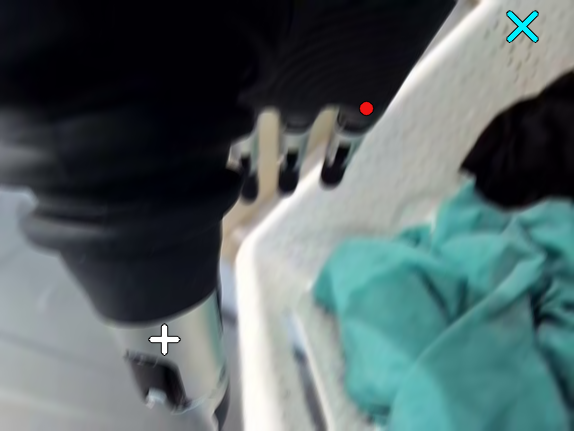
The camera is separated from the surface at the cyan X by 199 mm.
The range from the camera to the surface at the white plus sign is 68 mm.
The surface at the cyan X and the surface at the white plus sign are 310 mm apart.
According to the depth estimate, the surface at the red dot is 82 mm from the camera.
